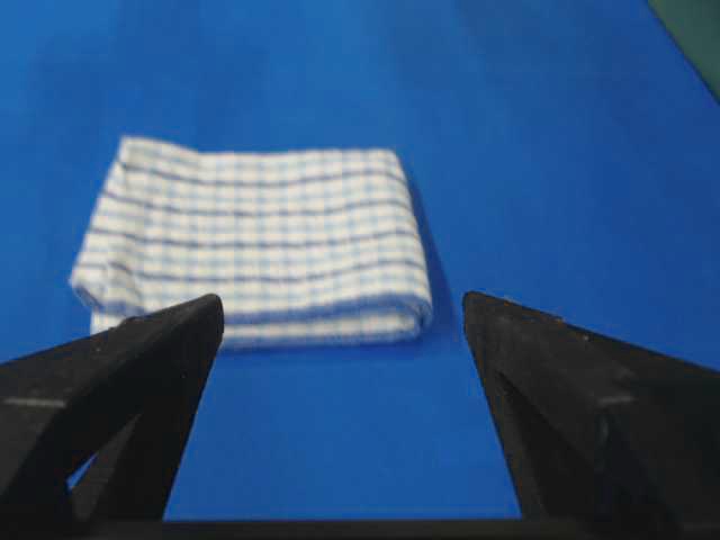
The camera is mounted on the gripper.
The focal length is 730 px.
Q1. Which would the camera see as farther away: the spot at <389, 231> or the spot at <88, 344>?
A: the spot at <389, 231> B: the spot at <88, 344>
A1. A

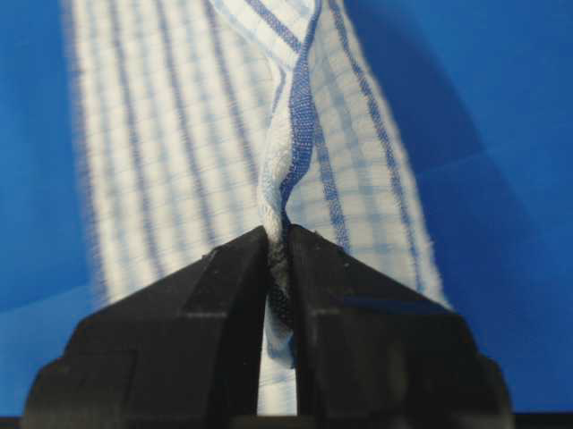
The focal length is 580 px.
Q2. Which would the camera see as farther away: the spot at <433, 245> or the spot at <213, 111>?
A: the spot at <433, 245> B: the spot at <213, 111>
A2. B

